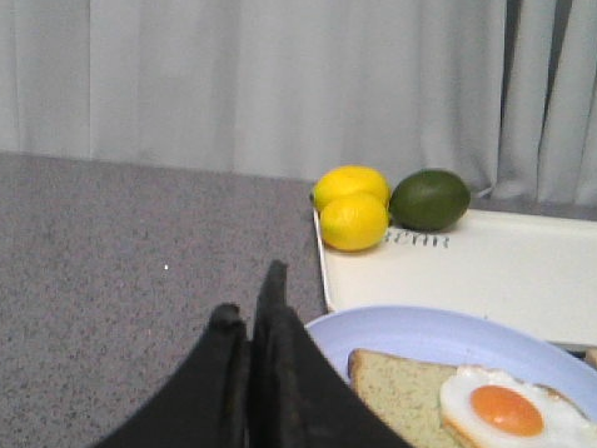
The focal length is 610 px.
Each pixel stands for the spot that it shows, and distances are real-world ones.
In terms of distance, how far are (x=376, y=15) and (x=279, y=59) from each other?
12.4 cm

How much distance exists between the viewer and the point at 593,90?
77.5 cm

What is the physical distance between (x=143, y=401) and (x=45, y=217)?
300 millimetres

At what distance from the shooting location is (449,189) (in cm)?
65.3

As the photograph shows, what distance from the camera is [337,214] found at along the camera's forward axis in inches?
23.24

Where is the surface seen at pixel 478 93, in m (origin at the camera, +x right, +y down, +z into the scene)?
(0.219, -0.160, 0.765)

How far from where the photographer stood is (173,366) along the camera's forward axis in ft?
1.366

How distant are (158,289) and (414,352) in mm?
210

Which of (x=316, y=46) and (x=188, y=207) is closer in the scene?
(x=188, y=207)

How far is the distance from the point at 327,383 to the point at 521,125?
75.6 centimetres

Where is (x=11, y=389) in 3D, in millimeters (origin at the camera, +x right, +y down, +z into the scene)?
(-178, 103, 376)

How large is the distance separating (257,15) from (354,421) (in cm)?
69.7

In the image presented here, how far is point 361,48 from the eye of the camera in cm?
74.4

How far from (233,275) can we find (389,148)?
343 mm

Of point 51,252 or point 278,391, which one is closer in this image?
point 278,391

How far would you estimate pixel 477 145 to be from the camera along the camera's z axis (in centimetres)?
79.3

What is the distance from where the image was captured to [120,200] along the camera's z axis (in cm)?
66.7

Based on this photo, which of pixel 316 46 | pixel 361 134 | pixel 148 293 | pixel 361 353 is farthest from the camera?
pixel 361 134

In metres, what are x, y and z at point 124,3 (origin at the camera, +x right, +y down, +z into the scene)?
(-0.202, -0.257, 0.702)

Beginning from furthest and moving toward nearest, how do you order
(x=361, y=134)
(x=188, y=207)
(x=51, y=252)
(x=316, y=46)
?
(x=361, y=134), (x=316, y=46), (x=188, y=207), (x=51, y=252)

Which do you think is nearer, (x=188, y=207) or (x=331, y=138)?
(x=188, y=207)

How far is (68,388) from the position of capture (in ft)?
1.254

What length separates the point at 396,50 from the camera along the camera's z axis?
0.748m
